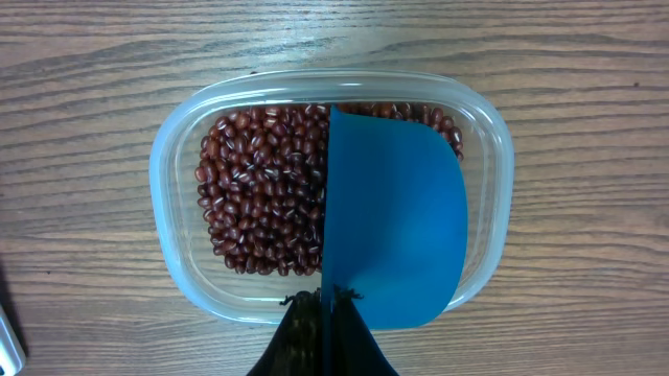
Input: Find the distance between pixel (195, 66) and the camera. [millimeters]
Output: Roughly 199 millimeters.
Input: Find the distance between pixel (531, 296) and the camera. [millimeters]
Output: Roughly 257 millimeters.
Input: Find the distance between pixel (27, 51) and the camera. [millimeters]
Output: Roughly 193 millimeters.
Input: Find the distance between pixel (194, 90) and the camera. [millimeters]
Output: Roughly 203 millimeters.
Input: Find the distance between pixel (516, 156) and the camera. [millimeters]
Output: Roughly 223 millimeters.
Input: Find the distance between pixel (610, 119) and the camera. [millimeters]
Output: Roughly 219 millimeters.
